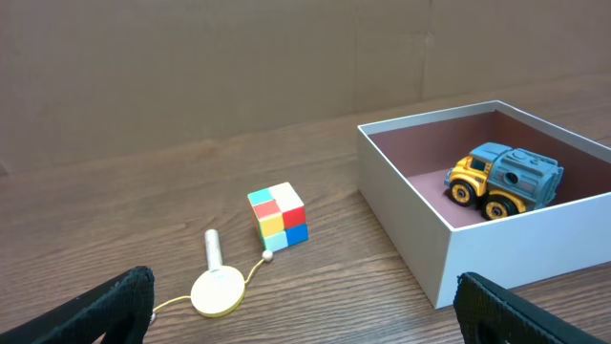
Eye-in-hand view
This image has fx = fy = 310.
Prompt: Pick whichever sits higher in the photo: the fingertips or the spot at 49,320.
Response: The fingertips are higher in the photo.

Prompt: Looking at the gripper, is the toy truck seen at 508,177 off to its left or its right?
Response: right

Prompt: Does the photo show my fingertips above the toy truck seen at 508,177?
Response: No.

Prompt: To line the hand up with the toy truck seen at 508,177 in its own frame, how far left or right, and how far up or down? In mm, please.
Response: It's 208mm right and 71mm down in the gripper's frame.

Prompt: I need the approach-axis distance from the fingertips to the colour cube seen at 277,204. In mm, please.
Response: Looks like 206mm.

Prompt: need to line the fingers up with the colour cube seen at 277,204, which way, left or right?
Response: Looks like left.

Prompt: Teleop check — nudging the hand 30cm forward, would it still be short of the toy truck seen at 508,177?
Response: no

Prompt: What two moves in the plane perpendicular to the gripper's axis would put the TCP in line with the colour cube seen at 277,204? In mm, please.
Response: Go 30mm left and 100mm down.

